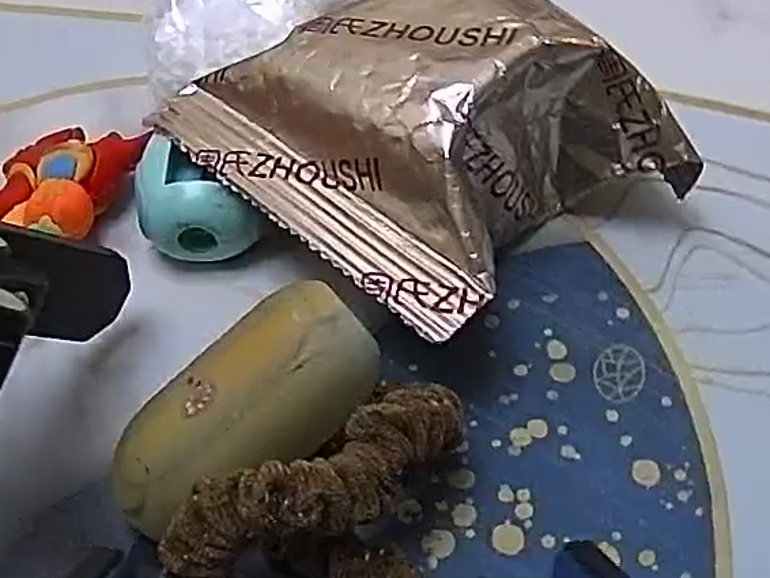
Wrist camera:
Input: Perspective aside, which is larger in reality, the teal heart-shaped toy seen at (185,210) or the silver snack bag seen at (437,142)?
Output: silver snack bag
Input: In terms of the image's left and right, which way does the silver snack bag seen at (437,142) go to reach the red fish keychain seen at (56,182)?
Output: left
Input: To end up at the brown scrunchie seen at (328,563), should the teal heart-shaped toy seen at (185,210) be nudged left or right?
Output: right
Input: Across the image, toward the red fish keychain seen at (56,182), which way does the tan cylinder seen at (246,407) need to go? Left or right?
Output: left
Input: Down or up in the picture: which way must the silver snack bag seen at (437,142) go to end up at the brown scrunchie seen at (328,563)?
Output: down
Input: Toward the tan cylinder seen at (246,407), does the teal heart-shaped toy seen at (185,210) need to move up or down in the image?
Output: down
